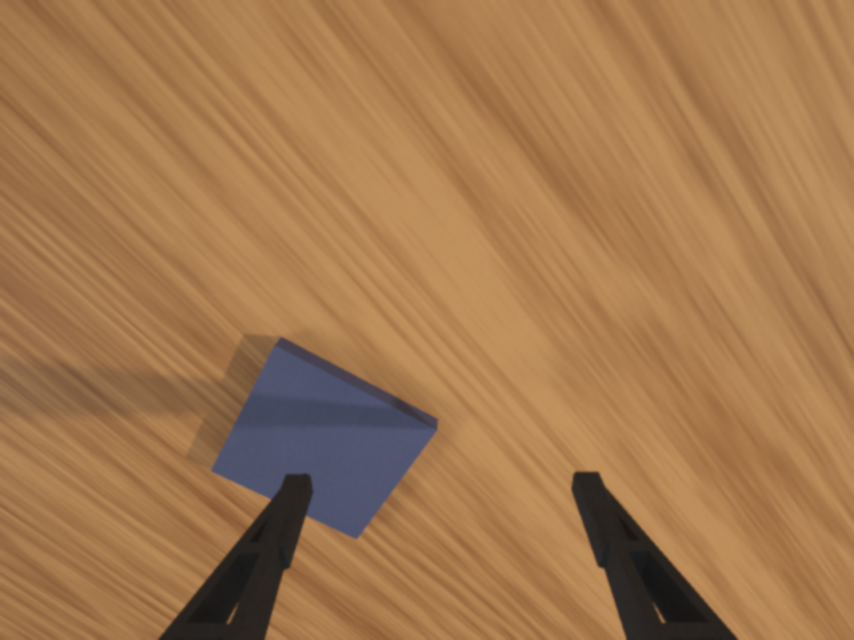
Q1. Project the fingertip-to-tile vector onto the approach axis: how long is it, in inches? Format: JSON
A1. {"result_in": 1.1}

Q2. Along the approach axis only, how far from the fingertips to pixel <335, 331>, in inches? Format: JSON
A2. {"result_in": 1.4}

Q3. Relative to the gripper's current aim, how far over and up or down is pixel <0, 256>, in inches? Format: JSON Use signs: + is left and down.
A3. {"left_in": 5.7, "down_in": -2.1}

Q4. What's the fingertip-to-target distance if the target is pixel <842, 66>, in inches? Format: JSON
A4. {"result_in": 6.0}

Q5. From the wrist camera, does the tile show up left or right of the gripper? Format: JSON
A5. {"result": "left"}

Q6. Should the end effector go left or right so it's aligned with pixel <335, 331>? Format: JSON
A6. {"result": "left"}

